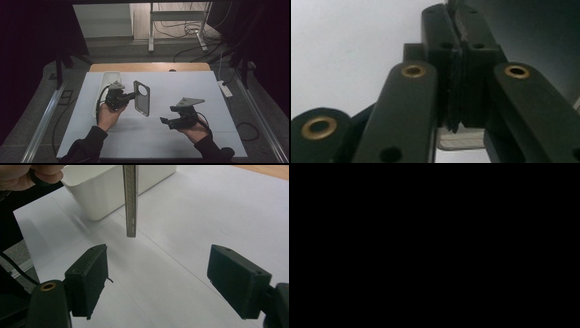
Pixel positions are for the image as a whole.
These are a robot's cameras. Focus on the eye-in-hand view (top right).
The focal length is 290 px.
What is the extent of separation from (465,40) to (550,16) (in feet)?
0.23

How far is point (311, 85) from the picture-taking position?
23.9cm

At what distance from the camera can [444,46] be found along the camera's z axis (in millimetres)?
91

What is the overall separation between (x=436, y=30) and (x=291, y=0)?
9.36 inches

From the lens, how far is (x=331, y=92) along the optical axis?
240 millimetres

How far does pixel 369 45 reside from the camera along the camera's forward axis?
10.63 inches

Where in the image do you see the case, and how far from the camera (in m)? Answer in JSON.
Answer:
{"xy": [559, 21], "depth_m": 0.141}

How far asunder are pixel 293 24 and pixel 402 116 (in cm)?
24.5

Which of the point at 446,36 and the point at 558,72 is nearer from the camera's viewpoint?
the point at 446,36

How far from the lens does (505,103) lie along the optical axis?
0.07 meters

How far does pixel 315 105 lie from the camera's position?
0.23 m

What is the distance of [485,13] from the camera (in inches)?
5.19

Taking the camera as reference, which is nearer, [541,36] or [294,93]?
[541,36]

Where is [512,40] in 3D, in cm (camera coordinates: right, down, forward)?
(4.0, -2.2, 14.9)

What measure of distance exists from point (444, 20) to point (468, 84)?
0.03 meters

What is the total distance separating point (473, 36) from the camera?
9.2 cm

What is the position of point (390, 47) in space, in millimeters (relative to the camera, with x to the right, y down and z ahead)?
(-43, -33, 274)
